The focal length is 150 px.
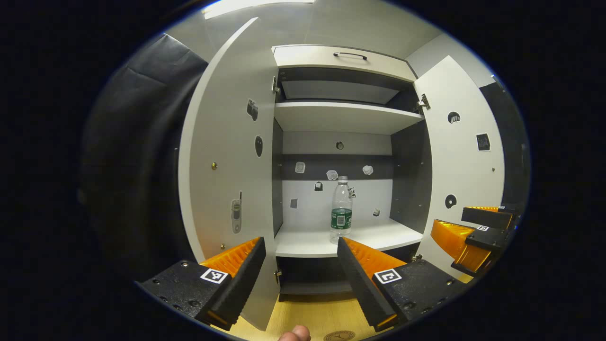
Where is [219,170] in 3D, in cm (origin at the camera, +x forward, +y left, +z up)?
(13.5, 8.2, 0.3)

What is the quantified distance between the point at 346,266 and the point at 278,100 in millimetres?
479

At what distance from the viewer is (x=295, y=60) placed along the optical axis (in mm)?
341

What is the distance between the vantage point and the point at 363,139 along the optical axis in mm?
606

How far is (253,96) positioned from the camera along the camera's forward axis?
0.21m

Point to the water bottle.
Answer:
(341,210)

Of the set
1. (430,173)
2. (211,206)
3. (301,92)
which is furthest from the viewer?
(301,92)

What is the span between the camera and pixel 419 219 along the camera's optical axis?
0.38 meters

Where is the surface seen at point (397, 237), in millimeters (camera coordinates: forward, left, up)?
(388, -320, -242)

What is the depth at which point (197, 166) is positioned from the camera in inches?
3.95

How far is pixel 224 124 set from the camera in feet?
0.46

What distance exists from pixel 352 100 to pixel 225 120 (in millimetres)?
634

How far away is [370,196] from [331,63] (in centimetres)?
60.1

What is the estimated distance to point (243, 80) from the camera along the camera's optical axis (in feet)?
0.54

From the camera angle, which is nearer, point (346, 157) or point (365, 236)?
point (365, 236)

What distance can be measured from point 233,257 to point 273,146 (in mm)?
395

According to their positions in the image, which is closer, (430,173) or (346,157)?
(430,173)

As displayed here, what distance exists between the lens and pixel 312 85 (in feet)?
1.57
